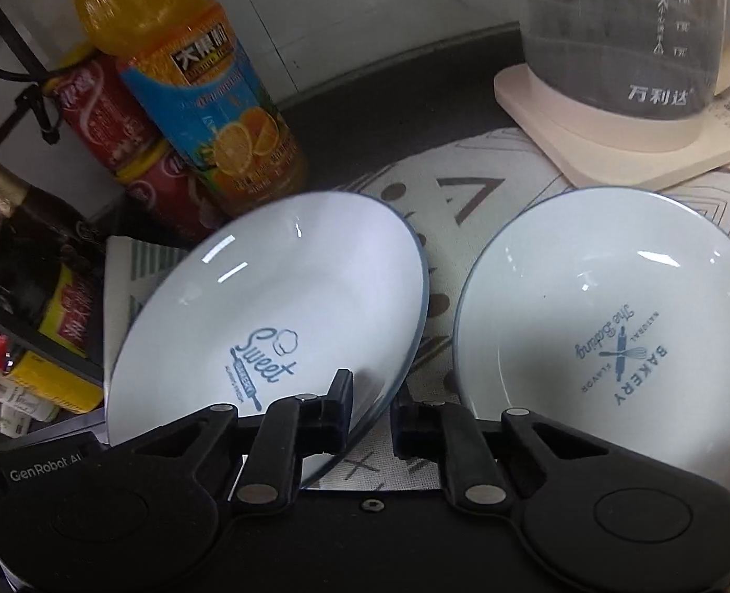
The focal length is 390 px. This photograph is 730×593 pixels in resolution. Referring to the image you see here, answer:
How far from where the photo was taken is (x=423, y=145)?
0.272 metres

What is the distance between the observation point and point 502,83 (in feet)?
0.864

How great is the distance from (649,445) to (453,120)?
0.259 metres

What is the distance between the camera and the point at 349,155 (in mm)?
292

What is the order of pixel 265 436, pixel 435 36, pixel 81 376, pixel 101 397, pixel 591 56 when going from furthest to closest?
pixel 435 36, pixel 101 397, pixel 81 376, pixel 591 56, pixel 265 436

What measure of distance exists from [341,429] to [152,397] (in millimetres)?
145

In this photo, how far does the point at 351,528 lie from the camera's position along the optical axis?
0.167 feet

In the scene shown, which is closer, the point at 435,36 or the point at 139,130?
the point at 139,130

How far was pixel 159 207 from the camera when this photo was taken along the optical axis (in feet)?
0.901

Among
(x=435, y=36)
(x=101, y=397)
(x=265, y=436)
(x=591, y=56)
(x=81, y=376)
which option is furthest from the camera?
(x=435, y=36)

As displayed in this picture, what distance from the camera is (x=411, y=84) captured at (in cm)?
29.2

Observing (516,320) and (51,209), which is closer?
(516,320)

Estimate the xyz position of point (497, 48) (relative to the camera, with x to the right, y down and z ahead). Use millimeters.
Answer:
(117, -219, 279)

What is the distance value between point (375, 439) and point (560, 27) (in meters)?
0.247

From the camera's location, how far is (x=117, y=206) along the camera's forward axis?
27.6cm

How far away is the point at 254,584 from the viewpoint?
0.125ft

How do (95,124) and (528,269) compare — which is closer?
(528,269)

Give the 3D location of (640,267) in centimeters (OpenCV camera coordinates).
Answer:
(14.9, -1.5, 17.1)

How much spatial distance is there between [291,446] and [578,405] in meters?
0.145

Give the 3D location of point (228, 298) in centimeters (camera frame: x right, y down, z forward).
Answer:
(-8.0, 0.1, 21.9)

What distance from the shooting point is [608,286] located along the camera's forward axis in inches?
6.94

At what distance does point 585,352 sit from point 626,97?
0.475ft

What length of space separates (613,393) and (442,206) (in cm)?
15.3
